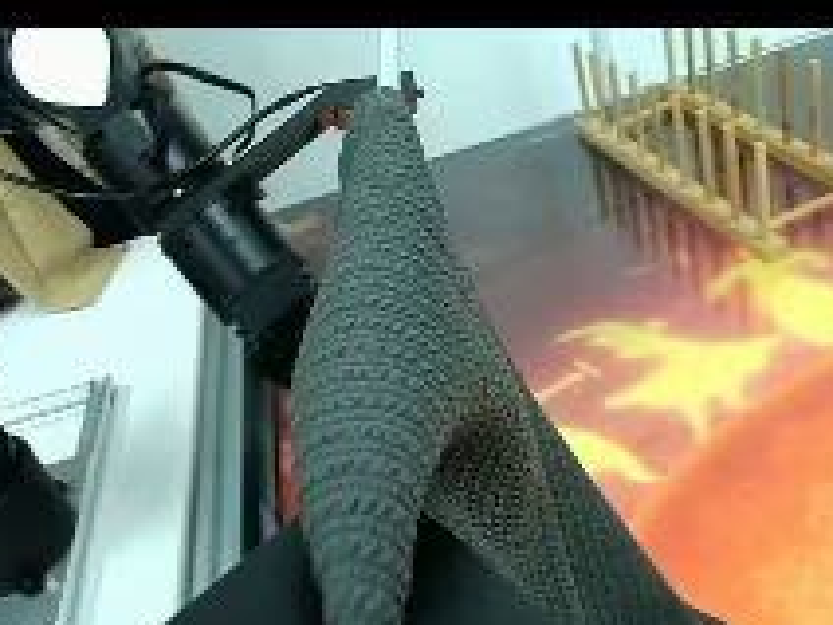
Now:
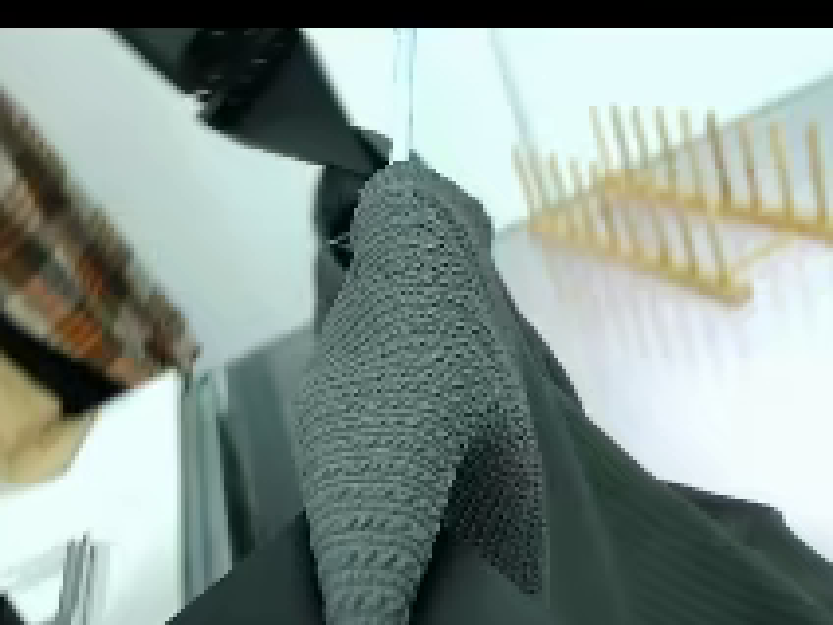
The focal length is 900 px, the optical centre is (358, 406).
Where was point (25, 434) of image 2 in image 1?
[59, 264]
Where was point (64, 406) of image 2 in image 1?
[95, 240]
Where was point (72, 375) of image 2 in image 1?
[103, 210]
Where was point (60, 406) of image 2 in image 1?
[91, 240]
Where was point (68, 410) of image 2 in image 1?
[98, 244]
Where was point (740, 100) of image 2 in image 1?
out of view
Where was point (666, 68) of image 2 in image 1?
out of view
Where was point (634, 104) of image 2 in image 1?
out of view
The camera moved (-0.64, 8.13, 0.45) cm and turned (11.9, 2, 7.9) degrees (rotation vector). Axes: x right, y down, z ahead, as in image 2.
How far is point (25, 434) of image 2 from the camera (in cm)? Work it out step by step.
Match in image 1: (59, 264)
Lens distortion: small
Corrected for the turn = (59, 264) rotated by (-11.9, -2, -7.9) degrees = (22, 496)
Parallax in y = 496 - 434 = 62 px
Pixels from centre = 496 - 406 = 90 px
Depth = (focal length × move down - pixels from centre × move ahead) / parallax = (900 × 8.13 - 90 × 0.45) / 62 = (7317 - 40.5) / 62 = 7276.5 / 62 = 117.4 cm
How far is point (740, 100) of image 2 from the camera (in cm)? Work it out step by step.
Match in image 1: out of view, so can't triangulate
Depth by eye ≈ 115.6 cm
